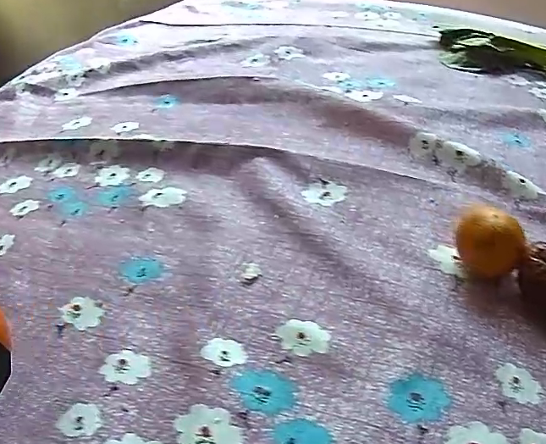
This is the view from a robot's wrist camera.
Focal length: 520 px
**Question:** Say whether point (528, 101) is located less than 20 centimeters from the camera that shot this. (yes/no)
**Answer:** no

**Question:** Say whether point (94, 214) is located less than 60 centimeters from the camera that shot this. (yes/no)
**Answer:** yes

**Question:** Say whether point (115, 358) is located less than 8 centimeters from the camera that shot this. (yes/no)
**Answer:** no

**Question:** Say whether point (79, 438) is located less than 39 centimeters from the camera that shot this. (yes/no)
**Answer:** yes

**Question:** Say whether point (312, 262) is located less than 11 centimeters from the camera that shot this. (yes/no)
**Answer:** no

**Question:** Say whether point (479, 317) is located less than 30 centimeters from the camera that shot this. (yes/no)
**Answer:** yes

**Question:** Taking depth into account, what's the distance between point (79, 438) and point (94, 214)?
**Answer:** 15.8 centimeters

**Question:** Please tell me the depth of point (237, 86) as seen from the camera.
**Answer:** 41.1 centimeters

